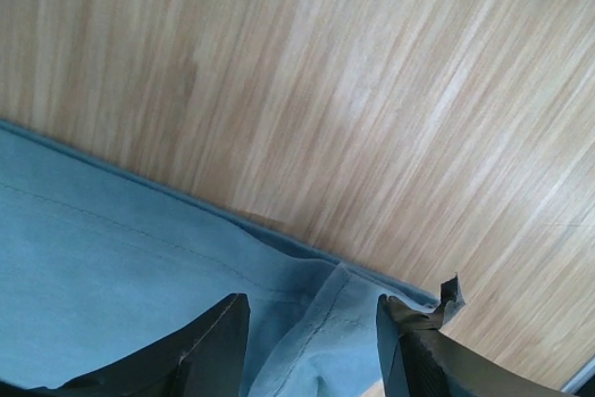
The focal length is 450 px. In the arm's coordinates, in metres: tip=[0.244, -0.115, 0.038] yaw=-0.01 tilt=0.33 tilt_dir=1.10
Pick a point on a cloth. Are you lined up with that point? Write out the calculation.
Cloth: at (83, 261)
Spot straight below the gripper: (302, 273)
Offset right in the image ≈ -0.076 m
Offset up in the image ≈ 0.010 m
Image right, in the arm's axes = (cos(yaw), sin(yaw)) = (cos(-0.01), sin(-0.01)) = (1.000, -0.010)
Image up, in the arm's axes = (-sin(yaw), cos(yaw)) = (0.010, 1.000)
Move = offset right × image right + offset up × image up = -0.076 × (1.000, -0.010) + 0.010 × (0.010, 1.000) = (-0.076, 0.011) m
New position = tip + move = (0.244, -0.115) + (-0.076, 0.011) = (0.168, -0.104) m
Length of the move = √((-0.076)² + 0.011²) = 0.077 m
Lined up (within 0.02 m)? 0.077 ≥ 0.02, so no
